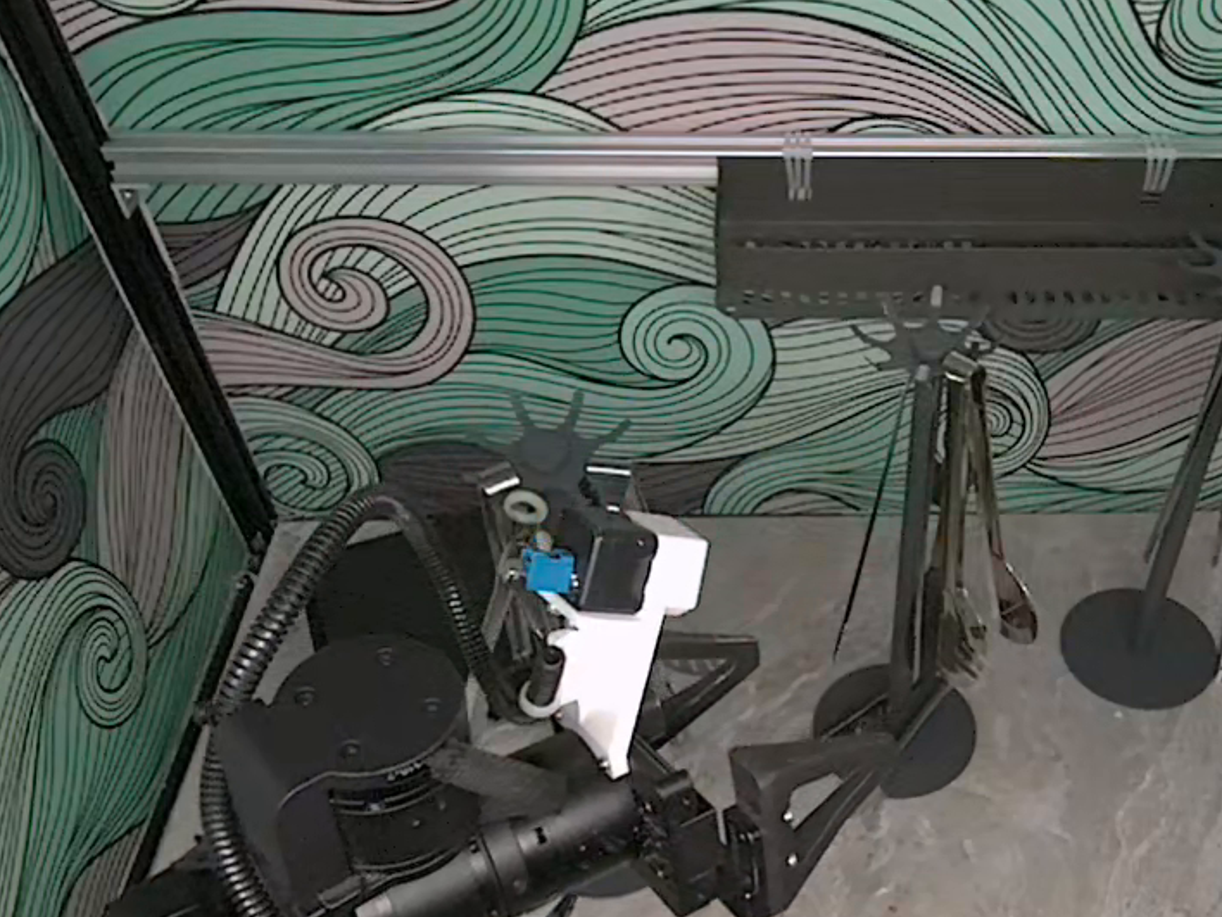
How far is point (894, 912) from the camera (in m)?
0.973
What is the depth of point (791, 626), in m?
1.155
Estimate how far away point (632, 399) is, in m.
1.174
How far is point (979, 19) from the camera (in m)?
0.909
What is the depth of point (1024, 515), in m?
1.255
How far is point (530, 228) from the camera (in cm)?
106.6
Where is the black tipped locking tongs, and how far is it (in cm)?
(963, 394), 75.0 cm
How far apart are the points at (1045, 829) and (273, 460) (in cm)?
81.5
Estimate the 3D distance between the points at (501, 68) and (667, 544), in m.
0.651
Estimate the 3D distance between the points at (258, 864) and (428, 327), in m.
0.804
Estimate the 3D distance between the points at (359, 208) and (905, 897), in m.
0.712
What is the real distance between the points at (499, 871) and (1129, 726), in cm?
75.5
